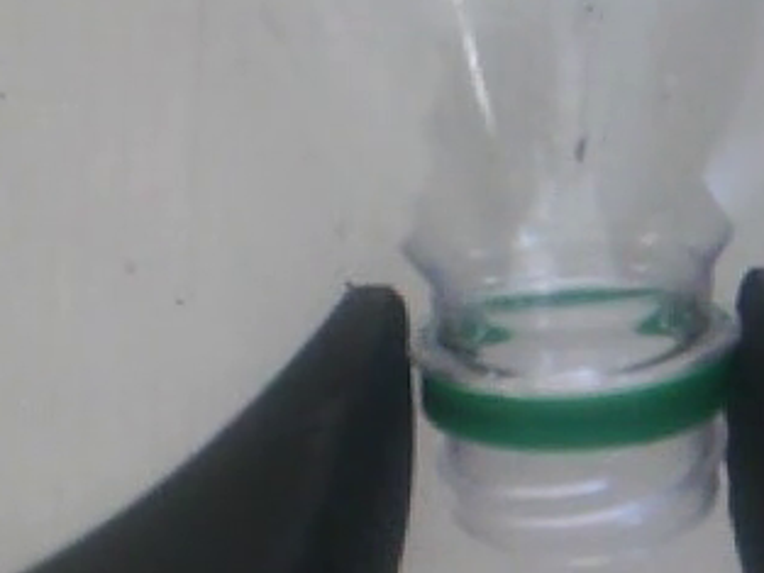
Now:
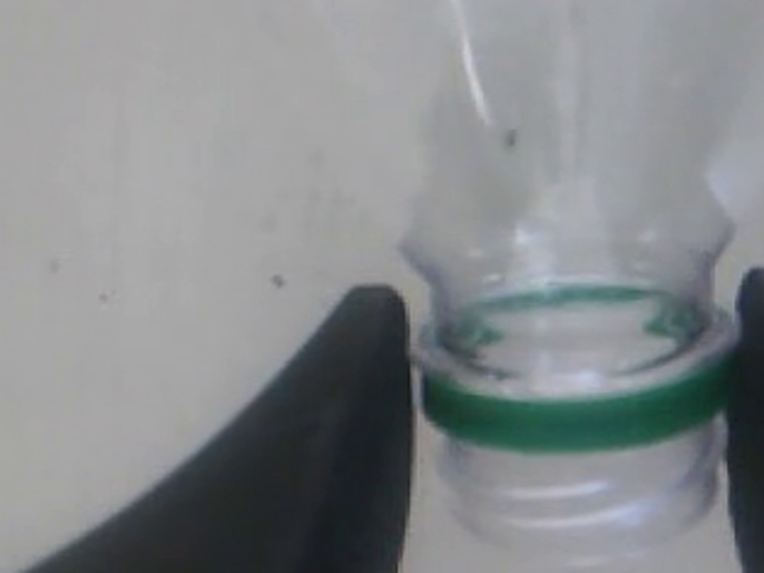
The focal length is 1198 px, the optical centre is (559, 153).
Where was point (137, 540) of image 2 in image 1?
on the gripper
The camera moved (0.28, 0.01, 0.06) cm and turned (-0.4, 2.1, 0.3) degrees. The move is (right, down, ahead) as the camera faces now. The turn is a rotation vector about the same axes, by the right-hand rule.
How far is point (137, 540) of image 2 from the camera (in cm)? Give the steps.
In image 1: it moves with the camera, so can't triangulate
Estimated depth ≈ 7.5 cm
